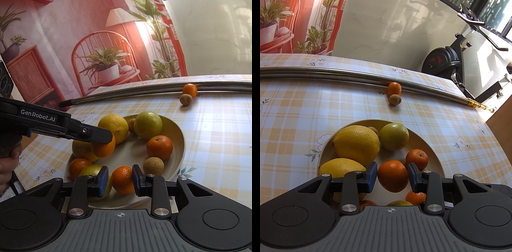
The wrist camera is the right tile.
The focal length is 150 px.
Guess how far the brown fruit at pixel (395, 99) is from the lens. Report lengths in inches. Just the number.
12.8

Guess how far the loose mandarin at pixel (394, 88) is from the lens. Report lengths in inches. Just the number.
13.4

Guess how far pixel (358, 123) is from the lens. Report lengths in inches. Just the number.
9.1

Guess how far the metal rod at pixel (336, 73) is from the lens. Report lengths in inches. Just the number.
12.3

Guess how far the exercise bike at pixel (449, 58) is from the lens. Report lengths in inches. Just the number.
42.7

